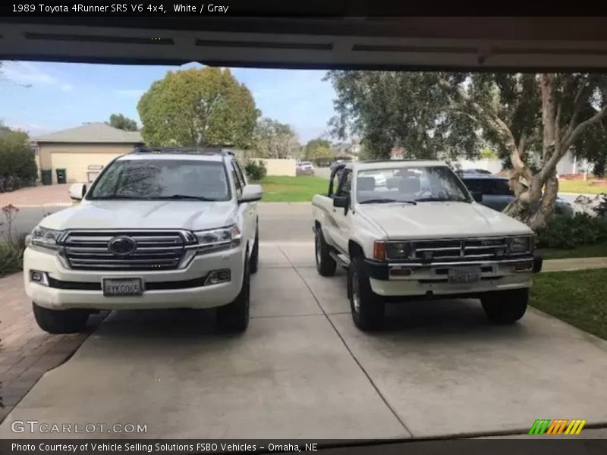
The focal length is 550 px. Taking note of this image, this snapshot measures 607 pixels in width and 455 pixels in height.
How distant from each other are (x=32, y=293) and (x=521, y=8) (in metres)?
5.69

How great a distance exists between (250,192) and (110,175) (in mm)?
1723

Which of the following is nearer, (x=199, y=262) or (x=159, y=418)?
(x=159, y=418)

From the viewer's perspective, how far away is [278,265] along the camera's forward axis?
10.2m

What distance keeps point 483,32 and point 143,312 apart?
536 centimetres

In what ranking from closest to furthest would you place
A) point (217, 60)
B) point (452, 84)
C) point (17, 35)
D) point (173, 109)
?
1. point (17, 35)
2. point (217, 60)
3. point (452, 84)
4. point (173, 109)

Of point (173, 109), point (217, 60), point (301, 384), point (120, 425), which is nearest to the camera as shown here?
point (120, 425)

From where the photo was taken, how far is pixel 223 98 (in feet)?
116

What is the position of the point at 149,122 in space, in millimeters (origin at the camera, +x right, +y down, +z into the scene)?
(-10021, -6854, 35562)

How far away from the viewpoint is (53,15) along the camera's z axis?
16.7 feet

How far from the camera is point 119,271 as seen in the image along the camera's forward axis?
5062 mm

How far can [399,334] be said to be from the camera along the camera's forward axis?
5.95 meters

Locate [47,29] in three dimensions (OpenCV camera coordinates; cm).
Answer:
(-274, -213, 584)

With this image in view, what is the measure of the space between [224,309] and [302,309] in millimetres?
1531

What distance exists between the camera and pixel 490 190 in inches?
598

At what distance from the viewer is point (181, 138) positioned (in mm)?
33906

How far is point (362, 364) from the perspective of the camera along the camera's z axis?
5.03 metres

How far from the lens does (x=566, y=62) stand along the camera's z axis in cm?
812

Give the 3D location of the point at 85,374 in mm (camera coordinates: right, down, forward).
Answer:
(-1917, 1291, 4793)

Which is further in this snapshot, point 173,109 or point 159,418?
point 173,109

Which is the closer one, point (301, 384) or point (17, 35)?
point (301, 384)

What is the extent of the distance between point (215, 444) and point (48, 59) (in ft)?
19.2

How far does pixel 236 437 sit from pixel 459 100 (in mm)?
11234
